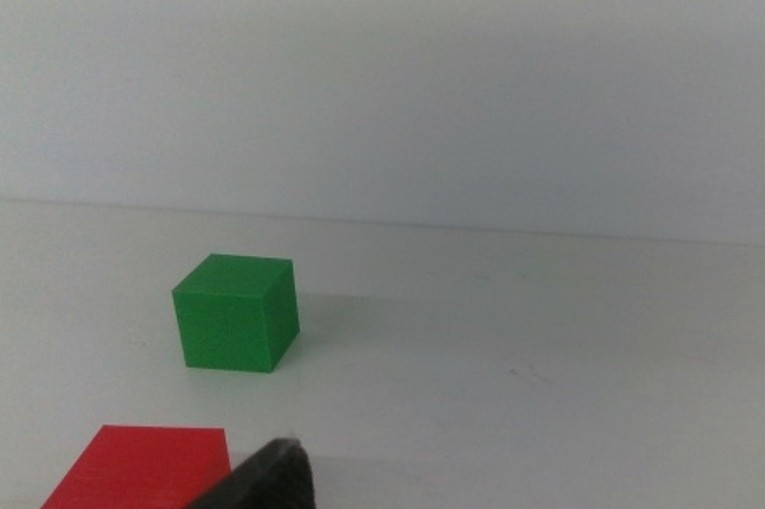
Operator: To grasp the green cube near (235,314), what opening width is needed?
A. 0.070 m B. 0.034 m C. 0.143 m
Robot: A
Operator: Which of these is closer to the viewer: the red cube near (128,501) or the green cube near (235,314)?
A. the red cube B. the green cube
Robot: A
